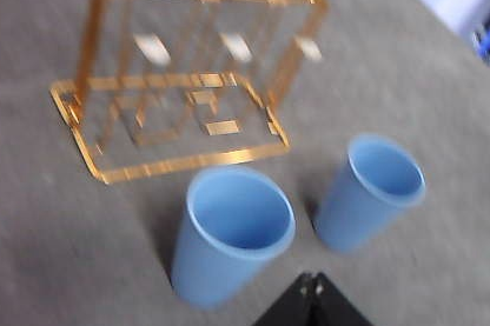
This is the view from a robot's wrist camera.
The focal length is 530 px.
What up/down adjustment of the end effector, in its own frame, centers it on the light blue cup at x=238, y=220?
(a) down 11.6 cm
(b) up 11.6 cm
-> (a) down 11.6 cm
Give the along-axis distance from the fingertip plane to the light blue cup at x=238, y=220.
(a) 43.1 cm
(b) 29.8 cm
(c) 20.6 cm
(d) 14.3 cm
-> (b) 29.8 cm
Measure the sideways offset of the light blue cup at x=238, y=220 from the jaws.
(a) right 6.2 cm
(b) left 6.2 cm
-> (b) left 6.2 cm
